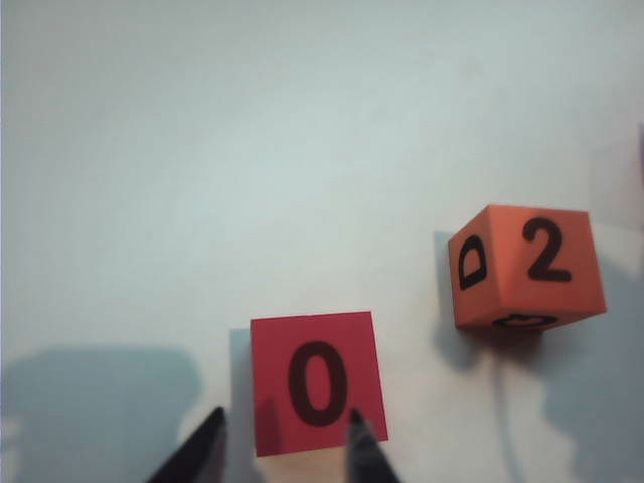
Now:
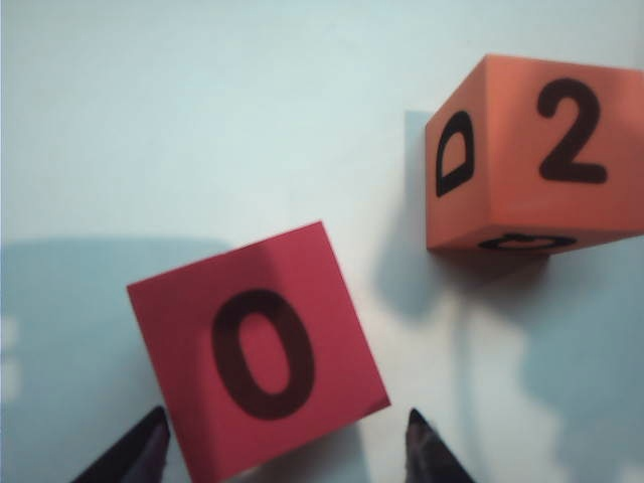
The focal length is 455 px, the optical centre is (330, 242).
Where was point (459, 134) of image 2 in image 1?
[474, 250]
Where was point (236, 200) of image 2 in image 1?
[324, 294]
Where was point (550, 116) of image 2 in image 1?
[532, 240]
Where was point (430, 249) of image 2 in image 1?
[458, 326]
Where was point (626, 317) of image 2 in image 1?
[602, 376]
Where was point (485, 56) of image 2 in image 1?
[488, 205]
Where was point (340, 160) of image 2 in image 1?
[392, 265]
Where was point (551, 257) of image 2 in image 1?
[543, 332]
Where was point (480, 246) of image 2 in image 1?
[493, 323]
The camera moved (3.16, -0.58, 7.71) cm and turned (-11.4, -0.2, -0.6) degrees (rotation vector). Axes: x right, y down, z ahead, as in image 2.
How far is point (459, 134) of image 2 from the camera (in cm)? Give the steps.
In image 1: (474, 250)
Lens distortion: small
With the camera's turn undone = (474, 250) rotated by (11.4, 0.2, 0.6) degrees = (478, 160)
Shift in y = 160 - 134 = 26 px
Pixels from centre = 160 - 242 = -82 px
Depth = (focal length * move down - pixels from centre * move ahead) / shift = (455 * (-0.58) - (-82) * 7.71) / 26 = (-263.9 - (-632.22)) / 26 = 368.32 / 26 = 14.2 cm
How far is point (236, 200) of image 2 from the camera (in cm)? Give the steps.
In image 1: (324, 294)
Lens distortion: small
With the camera's turn undone = (324, 294) rotated by (11.4, 0.2, 0.6) degrees = (326, 203)
Shift in x = 326 - 236 = 90 px
Pixels from centre = 326 - 330 = -4 px
Depth = (focal length * move right - pixels from centre * move ahead) / shift = (455 * 3.16 - (-4) * 7.71) / 90 = (1437.8 - (-30.84)) / 90 = 1468.64 / 90 = 16.3 cm
